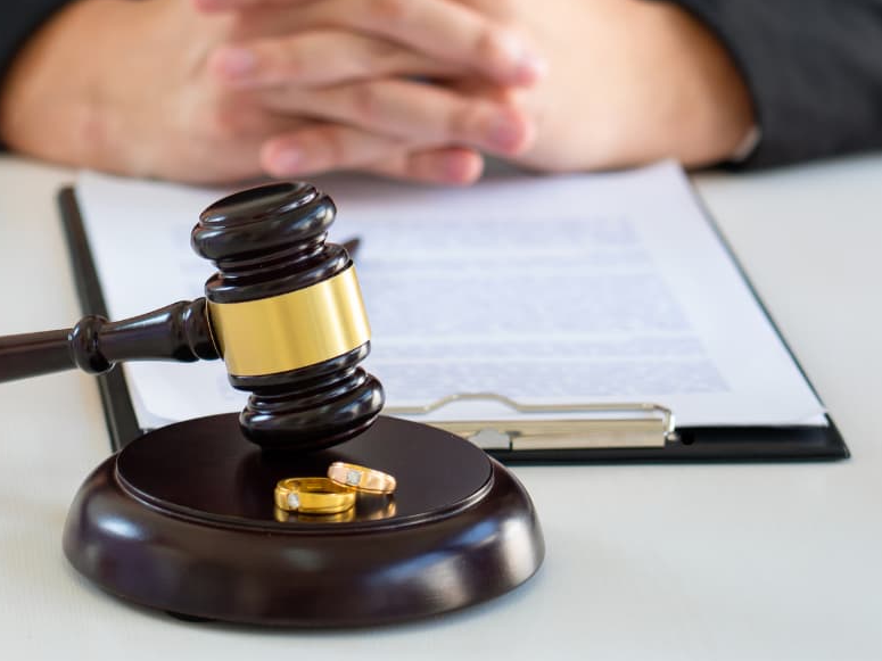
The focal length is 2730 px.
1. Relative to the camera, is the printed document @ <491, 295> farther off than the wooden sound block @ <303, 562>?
yes
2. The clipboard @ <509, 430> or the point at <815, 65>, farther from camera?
point at <815, 65>
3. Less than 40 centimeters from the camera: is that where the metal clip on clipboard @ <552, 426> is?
no
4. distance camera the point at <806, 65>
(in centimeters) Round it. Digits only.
120
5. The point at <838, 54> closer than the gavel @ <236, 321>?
no
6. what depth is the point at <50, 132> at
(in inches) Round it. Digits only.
47
